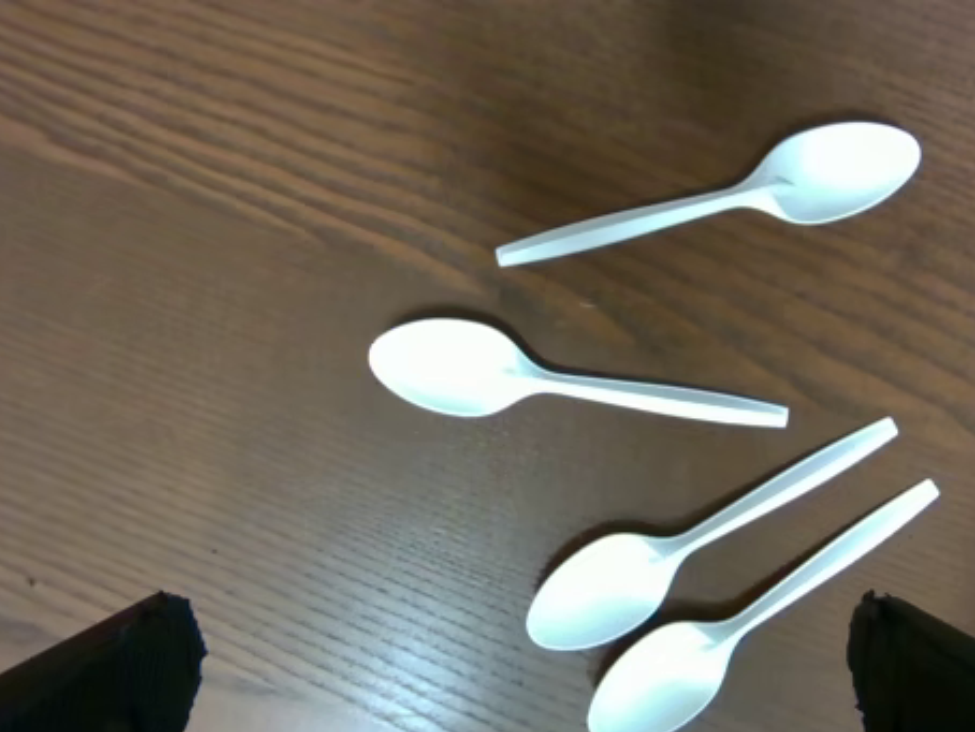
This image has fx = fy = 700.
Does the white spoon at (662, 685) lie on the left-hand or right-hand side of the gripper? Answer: right
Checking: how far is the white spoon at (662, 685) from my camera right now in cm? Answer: 27.7
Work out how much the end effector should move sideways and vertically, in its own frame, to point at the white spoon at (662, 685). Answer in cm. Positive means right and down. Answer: (5.9, 15.6)
